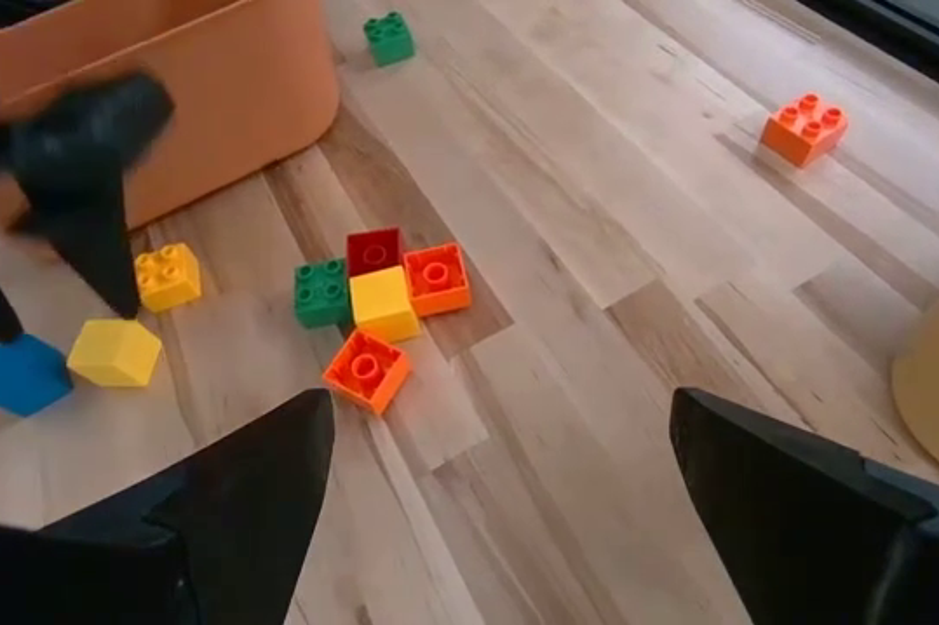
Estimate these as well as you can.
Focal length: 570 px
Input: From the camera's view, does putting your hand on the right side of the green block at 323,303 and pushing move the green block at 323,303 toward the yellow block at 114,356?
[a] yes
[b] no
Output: a
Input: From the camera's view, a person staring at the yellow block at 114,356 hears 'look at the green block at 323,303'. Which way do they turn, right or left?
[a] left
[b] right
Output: b
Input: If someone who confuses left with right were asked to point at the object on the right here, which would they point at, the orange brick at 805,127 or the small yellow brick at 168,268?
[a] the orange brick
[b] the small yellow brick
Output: b
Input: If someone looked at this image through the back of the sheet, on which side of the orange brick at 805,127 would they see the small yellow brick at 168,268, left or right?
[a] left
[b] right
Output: b
